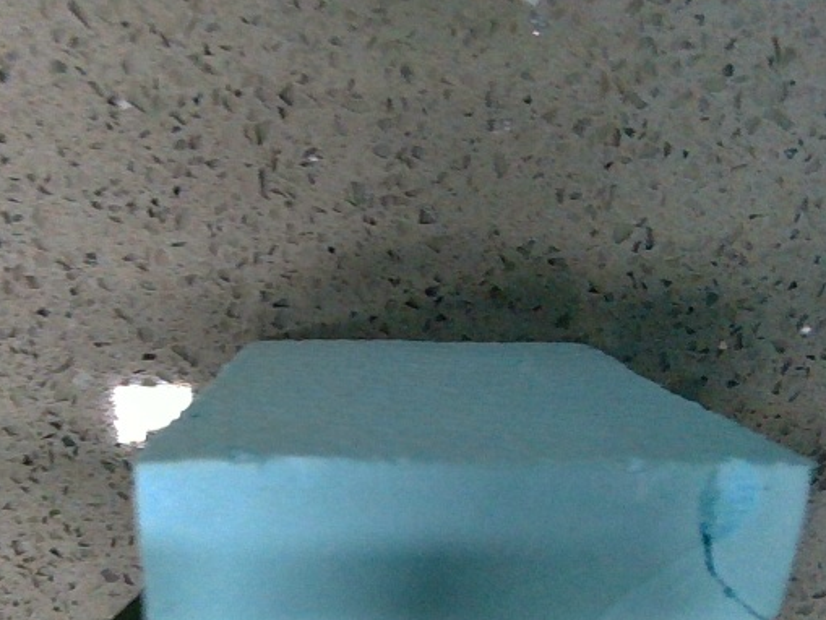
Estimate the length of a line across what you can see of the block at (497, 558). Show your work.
Physical size ≈ 5.5 cm
Endpoints: (143, 558), (792, 558)
Apparent size = 792 - 143 = 649 px
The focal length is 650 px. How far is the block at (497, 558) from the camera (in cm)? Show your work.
Depth = focal length * physical size / apparent size = 650 * 5.5 / 649 = 5.5 cm
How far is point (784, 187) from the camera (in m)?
0.099
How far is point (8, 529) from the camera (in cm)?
11.8
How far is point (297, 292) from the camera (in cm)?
10.5
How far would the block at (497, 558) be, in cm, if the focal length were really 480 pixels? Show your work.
Depth = focal length * physical size / apparent size = 480 * 5.5 / 649 = 4.1 cm
